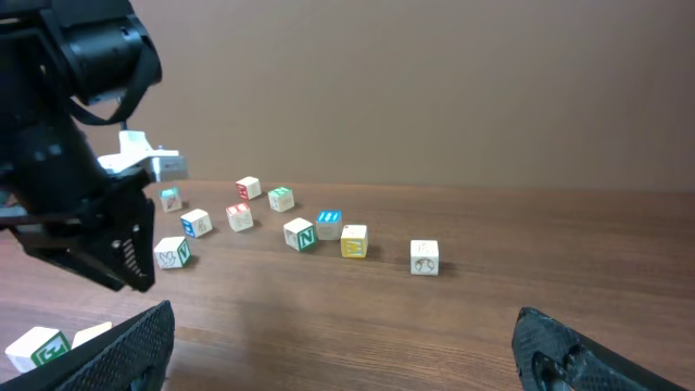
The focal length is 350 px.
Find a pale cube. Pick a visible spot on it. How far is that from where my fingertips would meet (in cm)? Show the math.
Where the fingertips would meet: pixel (343, 323), depth ≈ 9.5 cm
Pale cube: pixel (424, 248), depth ≈ 39.7 cm
Ahead = object depth − fingertip depth = 39.7 − 9.5 = 30.2 cm
Right of the fingertips ≈ 9.0 cm
Down from the fingertips ≈ 2.6 cm
Total distance = √(ahead² + right² + down²) = √(30.2² + 9.0² + 2.6²) = 31.6 cm
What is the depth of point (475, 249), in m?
0.440
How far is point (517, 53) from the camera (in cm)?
51.0
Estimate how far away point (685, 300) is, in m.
0.336
